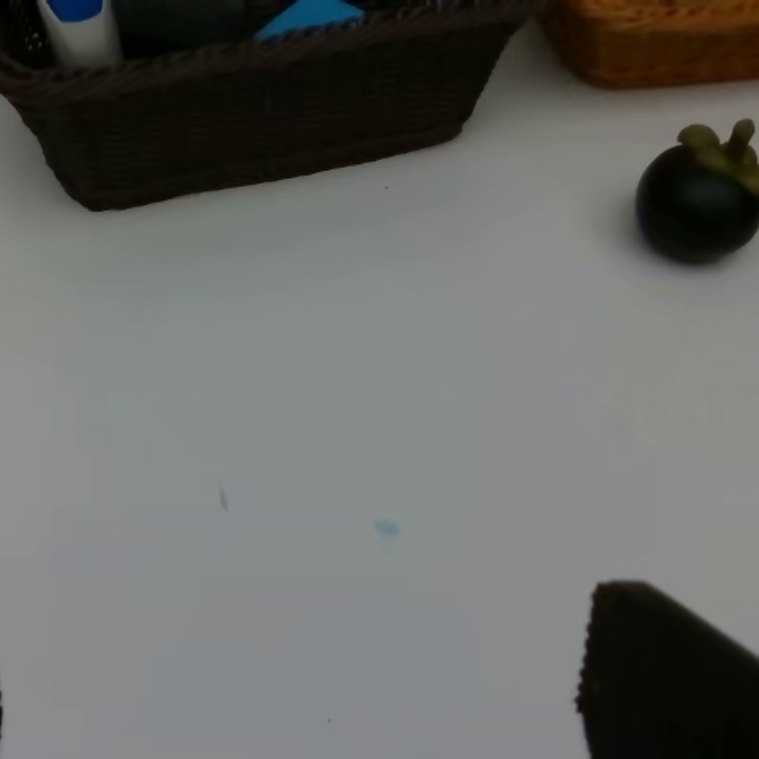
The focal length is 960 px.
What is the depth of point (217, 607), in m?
0.387
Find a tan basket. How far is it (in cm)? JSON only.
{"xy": [657, 38], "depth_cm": 53.7}
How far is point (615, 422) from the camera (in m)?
0.444
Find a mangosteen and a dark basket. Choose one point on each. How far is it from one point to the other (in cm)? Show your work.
Mangosteen: pixel (696, 198), depth ≈ 46.9 cm
Dark basket: pixel (253, 127), depth ≈ 49.3 cm
Offset across the image ≈ 21.9 cm
Depth offset = 49.3 − 46.9 = 2.4 cm
Total distance = √(offset across the image² + depth offset²) = √(21.9² + 2.4²) = 22.0 cm
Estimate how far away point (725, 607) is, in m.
0.389
